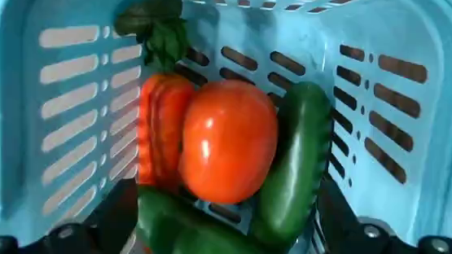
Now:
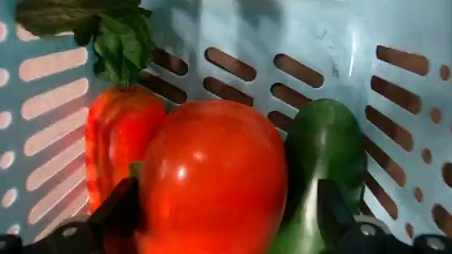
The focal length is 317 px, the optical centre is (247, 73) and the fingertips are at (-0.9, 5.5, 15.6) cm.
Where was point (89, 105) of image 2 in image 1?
[140, 85]
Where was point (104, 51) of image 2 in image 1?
[154, 48]
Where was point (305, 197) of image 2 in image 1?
[291, 147]
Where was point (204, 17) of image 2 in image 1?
[221, 25]
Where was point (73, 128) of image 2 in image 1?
[133, 99]
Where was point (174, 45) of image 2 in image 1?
[198, 45]
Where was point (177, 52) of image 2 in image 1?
[200, 49]
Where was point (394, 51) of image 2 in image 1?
[349, 48]
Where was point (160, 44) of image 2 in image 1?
[190, 43]
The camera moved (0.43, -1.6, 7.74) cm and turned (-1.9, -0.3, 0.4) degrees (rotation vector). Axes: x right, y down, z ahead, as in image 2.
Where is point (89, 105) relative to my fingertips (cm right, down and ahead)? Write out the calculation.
Match in image 1: (140, 85)
Lens distortion: small
Without the rotation = (140, 85) rotated by (1.9, 0.3, -0.4) degrees = (142, 75)
Parallax in x = 142 - 89 = 53 px
Pixels from centre = 142 - 247 = -105 px
Depth = (focal length * move right - pixels from centre * move ahead) / parallax = (317 * 0.43 - (-105) * 7.74) / 53 = (136.31 - (-812.7)) / 53 = 949.01 / 53 = 17.9 cm
Right of the camera = (x - centre x) * depth / focal length = (89 - 247) * 17.9 / 317 = -8.9 cm
Down from the camera = (y - centre y) * depth / focal length = (105 - 73) * 17.9 / 317 = 1.8 cm
From the fingertips = (right, down, depth) - fingertips = (-8.9, 1.8, 17.9) - (-0.9, 5.5, 15.6) = (-8.0, -3.7, 2.3) cm
Between the fingers? no
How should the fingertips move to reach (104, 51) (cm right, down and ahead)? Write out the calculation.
Match in image 1: (154, 48)
Lens distortion: small
Without the rotation = (154, 48) rotated by (1.9, 0.3, -0.4) degrees = (155, 38)
Parallax in x = 155 - 104 = 51 px
Pixels from centre = 155 - 247 = -92 px
Depth = (focal length * move right - pixels from centre * move ahead) / parallax = (317 * 0.43 - (-92) * 7.74) / 51 = (136.31 - (-712.08)) / 51 = 848.39 / 51 = 16.6 cm
Right of the camera = (x - centre x) * depth / focal length = (104 - 247) * 16.6 / 317 = -7.5 cm
Down from the camera = (y - centre y) * depth / focal length = (51 - 73) * 16.6 / 317 = -1.2 cm
From the fingertips = (right, down, depth) - fingertips = (-7.5, -1.2, 16.6) - (-0.9, 5.5, 15.6) = (-6.6, -6.7, 1.0) cm
Between the fingers? no
